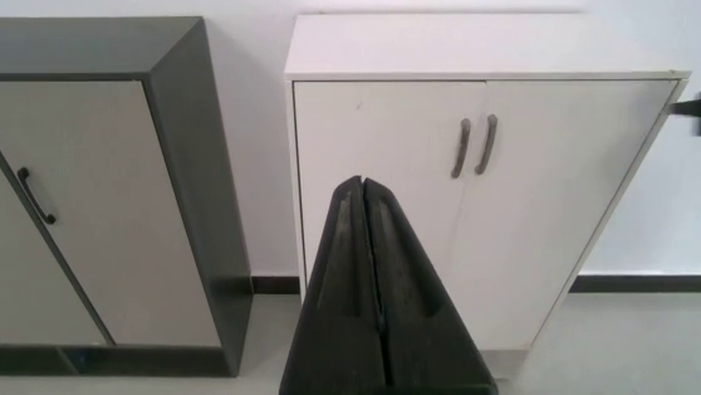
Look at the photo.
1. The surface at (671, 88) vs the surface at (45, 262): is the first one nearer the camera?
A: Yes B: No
A
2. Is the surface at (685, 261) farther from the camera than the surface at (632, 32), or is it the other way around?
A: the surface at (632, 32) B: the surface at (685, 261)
B
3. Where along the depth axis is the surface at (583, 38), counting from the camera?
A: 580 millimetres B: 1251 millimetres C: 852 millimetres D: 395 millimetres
A
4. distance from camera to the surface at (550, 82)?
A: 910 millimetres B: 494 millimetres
B
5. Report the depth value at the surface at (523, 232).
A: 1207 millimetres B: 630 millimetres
B
